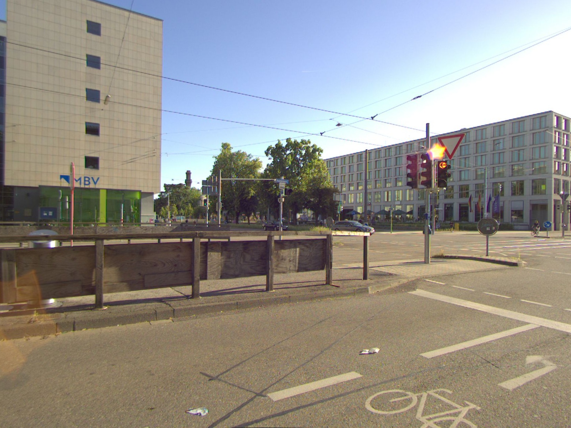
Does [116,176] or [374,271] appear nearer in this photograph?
[374,271]

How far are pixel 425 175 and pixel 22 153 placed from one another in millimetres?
35632

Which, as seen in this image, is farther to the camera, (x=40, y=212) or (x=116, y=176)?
(x=116, y=176)

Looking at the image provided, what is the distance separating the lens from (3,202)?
136 feet

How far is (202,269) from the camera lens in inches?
229

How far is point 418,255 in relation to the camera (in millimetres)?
13857

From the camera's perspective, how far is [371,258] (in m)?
12.7

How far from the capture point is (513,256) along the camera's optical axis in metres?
13.7

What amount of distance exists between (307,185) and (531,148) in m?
50.7

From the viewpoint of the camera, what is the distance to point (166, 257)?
5.43 meters

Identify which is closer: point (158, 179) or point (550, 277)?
point (550, 277)

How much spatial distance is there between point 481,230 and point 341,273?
7.83 meters

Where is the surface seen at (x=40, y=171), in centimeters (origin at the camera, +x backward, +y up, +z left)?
(-3241, 389, 2336)

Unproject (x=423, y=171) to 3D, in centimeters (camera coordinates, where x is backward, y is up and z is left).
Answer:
(-1137, 131, -434)

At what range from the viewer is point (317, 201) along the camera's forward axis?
2404 inches

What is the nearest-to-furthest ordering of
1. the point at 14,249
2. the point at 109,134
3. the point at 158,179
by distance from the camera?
1. the point at 14,249
2. the point at 109,134
3. the point at 158,179

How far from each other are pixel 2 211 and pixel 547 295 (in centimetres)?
5291

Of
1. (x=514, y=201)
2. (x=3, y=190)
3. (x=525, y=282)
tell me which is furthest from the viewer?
(x=514, y=201)

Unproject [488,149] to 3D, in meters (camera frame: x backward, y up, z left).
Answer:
(-82.04, 14.05, -45.63)

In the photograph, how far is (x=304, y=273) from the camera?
27.9 ft

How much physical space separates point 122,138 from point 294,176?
105ft

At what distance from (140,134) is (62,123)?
7.24 m

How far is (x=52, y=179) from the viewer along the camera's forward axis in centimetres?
3289
